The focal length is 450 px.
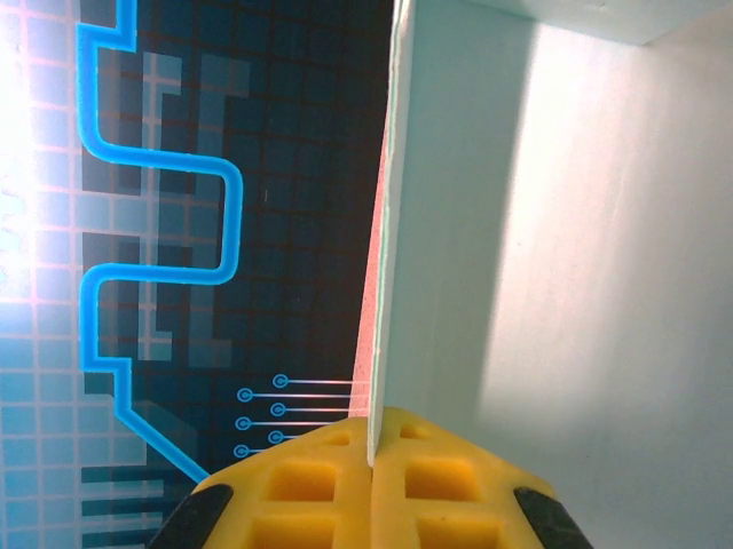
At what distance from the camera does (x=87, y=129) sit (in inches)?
16.41

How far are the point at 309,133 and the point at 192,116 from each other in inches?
4.51

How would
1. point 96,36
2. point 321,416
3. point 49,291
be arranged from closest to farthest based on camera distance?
point 96,36 < point 49,291 < point 321,416

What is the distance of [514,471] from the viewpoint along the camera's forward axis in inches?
2.62

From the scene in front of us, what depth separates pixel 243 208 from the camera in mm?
464

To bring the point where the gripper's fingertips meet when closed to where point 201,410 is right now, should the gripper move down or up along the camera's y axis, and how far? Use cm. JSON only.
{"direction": "down", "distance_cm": 12.1}

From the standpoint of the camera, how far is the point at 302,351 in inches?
20.27

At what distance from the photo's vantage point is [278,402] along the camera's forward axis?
1.717 feet

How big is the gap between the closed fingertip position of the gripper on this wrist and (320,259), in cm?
40.7

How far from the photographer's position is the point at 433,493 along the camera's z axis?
0.234 ft

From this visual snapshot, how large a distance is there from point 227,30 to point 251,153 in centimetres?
11.6

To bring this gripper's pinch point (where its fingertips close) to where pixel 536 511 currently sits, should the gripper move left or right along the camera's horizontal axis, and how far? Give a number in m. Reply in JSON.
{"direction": "right", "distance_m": 0.021}

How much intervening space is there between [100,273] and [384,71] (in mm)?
358

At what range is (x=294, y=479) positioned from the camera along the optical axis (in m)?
0.07

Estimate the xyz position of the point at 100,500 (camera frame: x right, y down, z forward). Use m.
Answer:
(-0.305, 0.260, 0.505)

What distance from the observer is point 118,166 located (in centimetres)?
43.0

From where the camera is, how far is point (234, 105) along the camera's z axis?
0.44m

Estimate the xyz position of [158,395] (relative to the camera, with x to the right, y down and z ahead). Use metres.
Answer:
(-0.230, 0.135, 0.491)

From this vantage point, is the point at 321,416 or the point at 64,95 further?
the point at 321,416

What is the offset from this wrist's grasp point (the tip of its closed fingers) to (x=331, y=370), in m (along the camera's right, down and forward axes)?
(-0.042, 0.079, 0.435)

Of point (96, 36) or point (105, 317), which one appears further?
point (105, 317)

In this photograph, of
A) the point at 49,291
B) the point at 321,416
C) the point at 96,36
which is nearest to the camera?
the point at 96,36

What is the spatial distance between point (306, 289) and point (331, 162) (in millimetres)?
141

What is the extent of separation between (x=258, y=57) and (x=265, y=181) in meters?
0.12

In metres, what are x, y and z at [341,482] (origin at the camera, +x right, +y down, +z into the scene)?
(-0.004, 0.032, 0.067)

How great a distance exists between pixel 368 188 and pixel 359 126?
0.214 ft

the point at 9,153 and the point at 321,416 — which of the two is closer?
the point at 9,153
